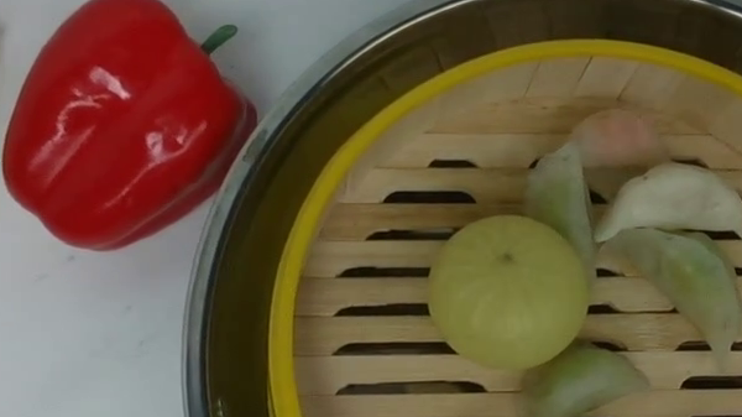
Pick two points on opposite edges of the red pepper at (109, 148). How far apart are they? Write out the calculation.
True span ≈ 8.6 cm
Opposite edges: (57, 235), (183, 30)
Apparent span = sqrt((183 - 57)^2 + (235 - 30)^2) = 241 px
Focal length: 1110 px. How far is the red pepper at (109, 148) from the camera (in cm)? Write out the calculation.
Distance from the camera = focal length * true span / apparent span = 1110 * 8.6 / 241 = 39.6 cm
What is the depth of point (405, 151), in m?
0.411
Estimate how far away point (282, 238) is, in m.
0.373
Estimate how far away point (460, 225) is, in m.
0.410
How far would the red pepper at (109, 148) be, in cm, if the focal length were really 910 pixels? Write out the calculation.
Distance from the camera = focal length * true span / apparent span = 910 * 8.6 / 241 = 32.5 cm
